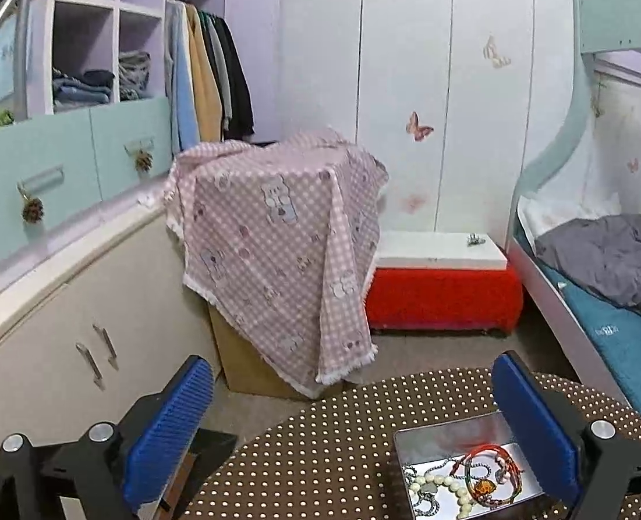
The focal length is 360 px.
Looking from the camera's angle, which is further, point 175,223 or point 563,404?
point 175,223

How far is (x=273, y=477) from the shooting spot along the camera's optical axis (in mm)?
293

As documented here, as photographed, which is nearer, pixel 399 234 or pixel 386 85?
pixel 386 85

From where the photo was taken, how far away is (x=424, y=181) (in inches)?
61.79

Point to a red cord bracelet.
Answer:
(493, 471)

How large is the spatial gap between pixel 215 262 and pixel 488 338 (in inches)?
47.75

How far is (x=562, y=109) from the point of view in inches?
50.67

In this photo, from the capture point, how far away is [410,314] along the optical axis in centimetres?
145.7

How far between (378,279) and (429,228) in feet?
1.464

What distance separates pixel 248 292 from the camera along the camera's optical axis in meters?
1.047

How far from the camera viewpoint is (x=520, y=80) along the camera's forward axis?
128.2cm

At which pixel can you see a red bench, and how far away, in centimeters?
[443, 294], 140.1 centimeters

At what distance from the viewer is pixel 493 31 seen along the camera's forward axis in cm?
120.9

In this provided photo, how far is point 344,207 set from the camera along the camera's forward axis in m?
0.939

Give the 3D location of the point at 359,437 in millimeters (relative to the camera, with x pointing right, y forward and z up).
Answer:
(37, 336, -182)

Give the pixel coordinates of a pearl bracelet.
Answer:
(438, 480)

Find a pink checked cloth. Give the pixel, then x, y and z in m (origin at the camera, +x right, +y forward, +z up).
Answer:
(280, 247), at (-0.108, 0.976, 0.034)

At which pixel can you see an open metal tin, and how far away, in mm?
(443,427), 267 mm

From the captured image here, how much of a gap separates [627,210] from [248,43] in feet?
6.759

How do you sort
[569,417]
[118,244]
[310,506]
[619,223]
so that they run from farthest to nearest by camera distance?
[619,223]
[118,244]
[310,506]
[569,417]

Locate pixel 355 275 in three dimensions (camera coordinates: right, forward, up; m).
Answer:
(0.092, 0.944, -0.042)

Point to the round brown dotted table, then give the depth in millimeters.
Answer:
(292, 509), 261 millimeters

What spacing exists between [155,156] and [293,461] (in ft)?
3.104
